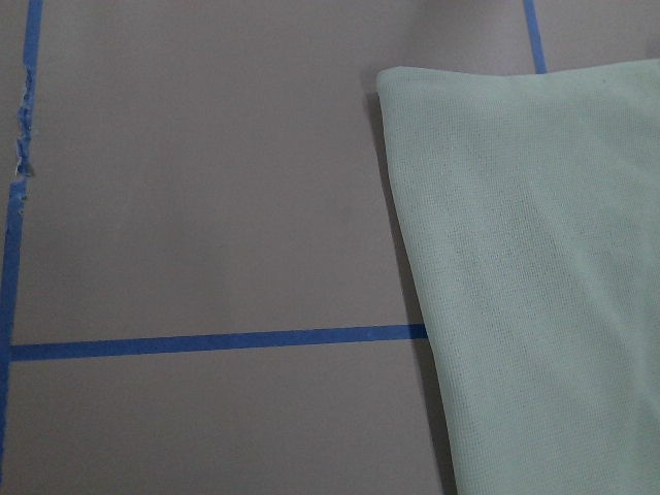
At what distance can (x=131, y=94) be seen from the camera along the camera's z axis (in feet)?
1.14

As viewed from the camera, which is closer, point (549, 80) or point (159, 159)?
point (159, 159)

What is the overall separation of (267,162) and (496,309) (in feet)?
0.64

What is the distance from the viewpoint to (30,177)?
0.33 meters

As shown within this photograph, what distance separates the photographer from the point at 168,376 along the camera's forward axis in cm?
30.7

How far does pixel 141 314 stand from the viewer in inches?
12.34

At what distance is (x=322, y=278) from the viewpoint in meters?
0.33

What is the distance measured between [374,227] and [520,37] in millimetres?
216

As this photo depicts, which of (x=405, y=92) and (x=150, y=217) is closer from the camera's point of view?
(x=150, y=217)

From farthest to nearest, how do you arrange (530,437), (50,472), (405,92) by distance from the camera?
(405,92)
(530,437)
(50,472)

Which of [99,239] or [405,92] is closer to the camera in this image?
[99,239]

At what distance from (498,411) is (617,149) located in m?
0.24

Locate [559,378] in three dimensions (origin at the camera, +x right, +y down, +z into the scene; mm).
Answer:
(161, 91, 338)

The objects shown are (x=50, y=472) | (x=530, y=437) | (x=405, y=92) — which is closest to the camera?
(x=50, y=472)

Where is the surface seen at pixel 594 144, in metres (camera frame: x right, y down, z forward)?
(0.215, -0.086, 0.390)

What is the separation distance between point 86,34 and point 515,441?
422 mm

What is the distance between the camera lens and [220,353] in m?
0.31

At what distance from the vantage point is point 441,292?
1.116 ft

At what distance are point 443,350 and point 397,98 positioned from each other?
194 millimetres

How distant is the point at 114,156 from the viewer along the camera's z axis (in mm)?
336

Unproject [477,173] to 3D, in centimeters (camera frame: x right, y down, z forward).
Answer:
(11.3, -5.9, 36.9)

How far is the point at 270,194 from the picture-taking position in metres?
0.34

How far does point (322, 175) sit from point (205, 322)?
0.435 feet
